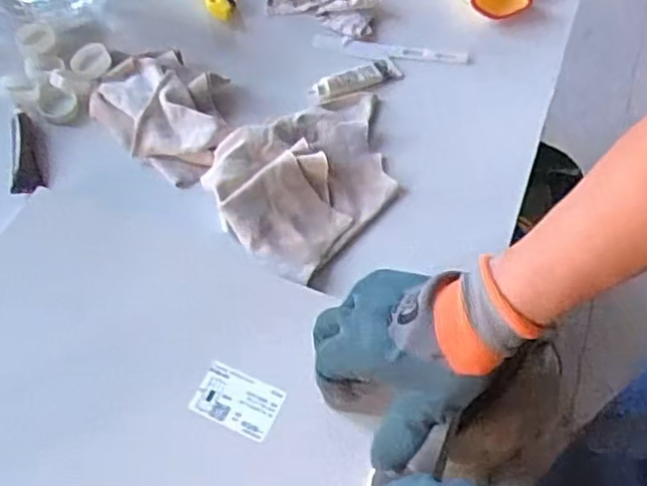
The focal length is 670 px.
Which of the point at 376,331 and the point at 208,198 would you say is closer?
the point at 376,331

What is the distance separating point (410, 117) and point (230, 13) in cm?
22.9

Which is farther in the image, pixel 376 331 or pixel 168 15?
pixel 168 15

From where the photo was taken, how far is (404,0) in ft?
2.47

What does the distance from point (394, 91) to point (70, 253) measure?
0.35 m

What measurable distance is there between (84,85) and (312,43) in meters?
0.24

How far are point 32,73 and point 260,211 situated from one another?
29.1 centimetres

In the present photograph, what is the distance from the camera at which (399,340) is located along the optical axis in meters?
0.42

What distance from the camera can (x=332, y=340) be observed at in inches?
18.17

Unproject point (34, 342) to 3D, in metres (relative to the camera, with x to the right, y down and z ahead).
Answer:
(-0.228, 0.079, 0.533)

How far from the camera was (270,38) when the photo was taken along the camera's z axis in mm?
734

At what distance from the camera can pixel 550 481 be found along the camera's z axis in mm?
710

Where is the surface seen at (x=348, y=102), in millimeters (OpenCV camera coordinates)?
(25, -138, 667)

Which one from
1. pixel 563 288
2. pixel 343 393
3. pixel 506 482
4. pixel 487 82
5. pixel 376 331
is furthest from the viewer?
pixel 506 482

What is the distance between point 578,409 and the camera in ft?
3.54

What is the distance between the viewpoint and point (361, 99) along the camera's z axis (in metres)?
0.67

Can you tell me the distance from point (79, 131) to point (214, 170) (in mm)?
149

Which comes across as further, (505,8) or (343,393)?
(505,8)

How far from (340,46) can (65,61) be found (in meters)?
0.29

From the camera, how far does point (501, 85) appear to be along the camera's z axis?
69.5cm

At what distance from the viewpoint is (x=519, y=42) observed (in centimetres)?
72.0

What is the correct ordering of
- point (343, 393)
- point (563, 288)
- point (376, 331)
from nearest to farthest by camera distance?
point (563, 288), point (376, 331), point (343, 393)

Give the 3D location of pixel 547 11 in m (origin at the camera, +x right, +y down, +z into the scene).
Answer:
(0.246, -0.254, 0.742)
